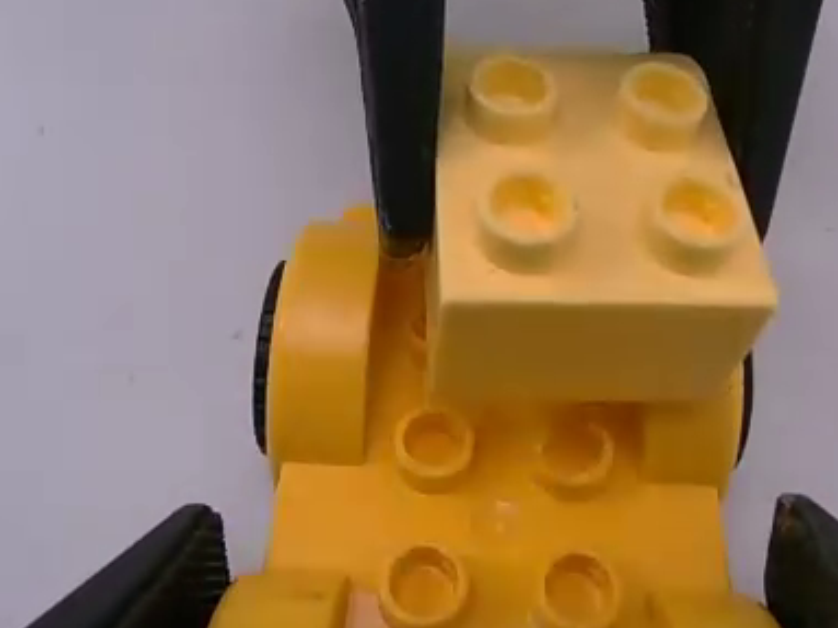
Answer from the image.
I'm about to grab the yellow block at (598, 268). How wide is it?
roughly 31 millimeters
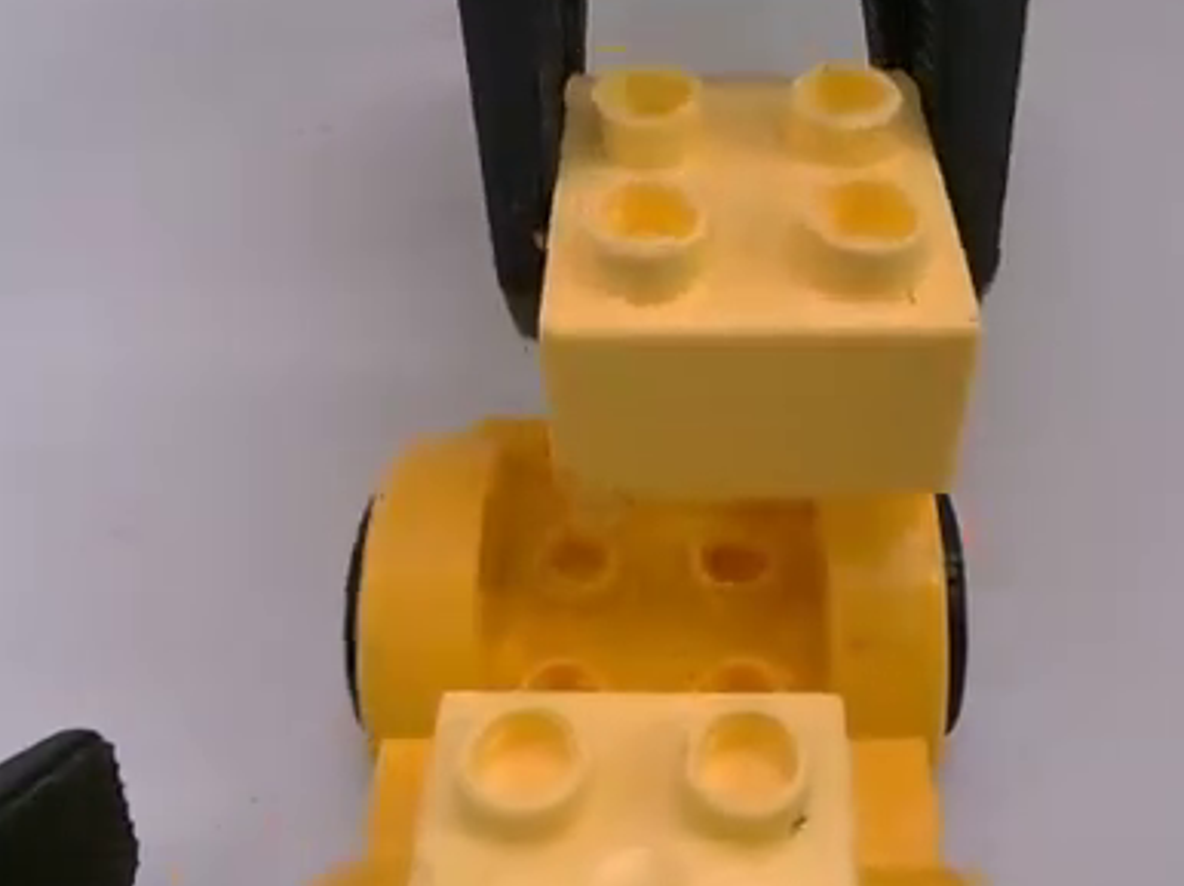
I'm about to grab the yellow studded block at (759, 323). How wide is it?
roughly 33 millimeters
